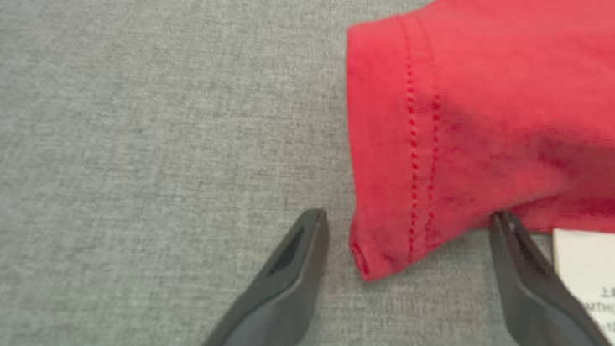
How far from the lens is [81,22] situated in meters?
0.161

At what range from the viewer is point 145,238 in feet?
0.357

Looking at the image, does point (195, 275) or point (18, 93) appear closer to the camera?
point (195, 275)

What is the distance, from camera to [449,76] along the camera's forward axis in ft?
0.288

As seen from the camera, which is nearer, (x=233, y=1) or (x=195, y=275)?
(x=195, y=275)

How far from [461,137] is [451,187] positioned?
0.012 m

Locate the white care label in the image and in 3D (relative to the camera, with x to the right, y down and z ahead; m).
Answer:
[613, 300], at (0.077, 0.032, 0.088)

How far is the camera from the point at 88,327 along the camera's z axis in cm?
9.7

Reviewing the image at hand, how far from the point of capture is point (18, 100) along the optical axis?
138mm

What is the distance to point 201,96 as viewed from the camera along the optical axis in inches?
5.37

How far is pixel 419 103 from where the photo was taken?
0.087 meters

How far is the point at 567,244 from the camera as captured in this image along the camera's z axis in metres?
0.098

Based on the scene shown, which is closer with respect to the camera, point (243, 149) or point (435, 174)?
point (435, 174)

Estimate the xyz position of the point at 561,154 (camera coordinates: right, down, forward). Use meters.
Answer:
(0.061, -0.005, 0.089)

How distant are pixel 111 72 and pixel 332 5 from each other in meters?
0.082

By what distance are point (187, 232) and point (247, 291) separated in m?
0.035

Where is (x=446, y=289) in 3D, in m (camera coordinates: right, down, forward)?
(0.034, 0.029, 0.096)

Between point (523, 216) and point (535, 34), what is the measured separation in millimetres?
52
